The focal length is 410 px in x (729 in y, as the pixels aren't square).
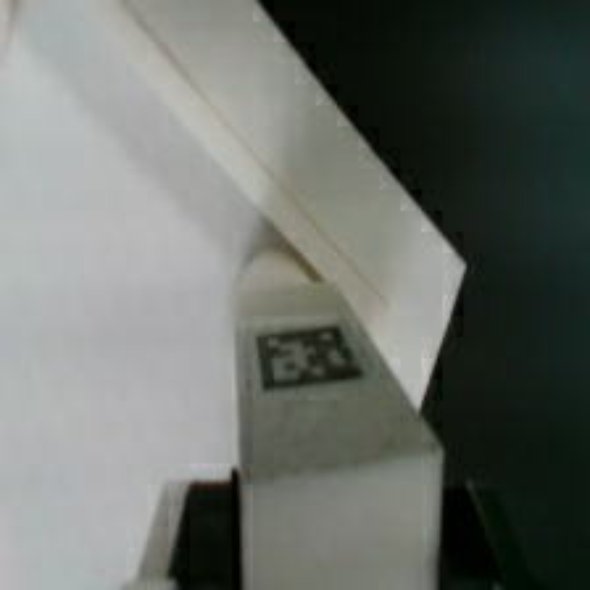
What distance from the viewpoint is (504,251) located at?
0.564 feet

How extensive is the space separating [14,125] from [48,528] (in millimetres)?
77

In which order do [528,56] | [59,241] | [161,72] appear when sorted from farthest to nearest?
[528,56] > [59,241] > [161,72]

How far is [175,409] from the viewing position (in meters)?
0.15

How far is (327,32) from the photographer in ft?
0.49

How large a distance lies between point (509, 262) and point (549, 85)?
0.04m

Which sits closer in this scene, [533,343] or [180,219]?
[180,219]

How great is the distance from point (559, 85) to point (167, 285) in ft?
0.53

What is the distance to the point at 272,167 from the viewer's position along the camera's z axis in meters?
0.12

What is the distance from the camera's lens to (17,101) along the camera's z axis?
0.426ft

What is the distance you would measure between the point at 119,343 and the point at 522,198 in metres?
0.16

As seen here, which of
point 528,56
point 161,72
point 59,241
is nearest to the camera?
point 161,72

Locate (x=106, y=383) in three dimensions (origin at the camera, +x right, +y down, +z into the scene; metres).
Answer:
(-0.067, 0.018, 0.144)

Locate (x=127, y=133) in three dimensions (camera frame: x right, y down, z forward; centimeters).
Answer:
(-5.6, -2.9, 13.7)

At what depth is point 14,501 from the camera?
0.14 m

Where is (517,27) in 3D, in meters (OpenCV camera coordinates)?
(0.086, -0.058, 0.164)

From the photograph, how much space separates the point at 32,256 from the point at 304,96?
0.304ft

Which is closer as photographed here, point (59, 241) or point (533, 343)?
point (59, 241)

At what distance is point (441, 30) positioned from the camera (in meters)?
0.16

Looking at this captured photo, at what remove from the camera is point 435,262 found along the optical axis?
138 millimetres

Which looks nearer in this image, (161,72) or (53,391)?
(161,72)

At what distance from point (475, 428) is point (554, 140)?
0.07 meters

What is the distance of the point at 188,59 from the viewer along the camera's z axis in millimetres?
117
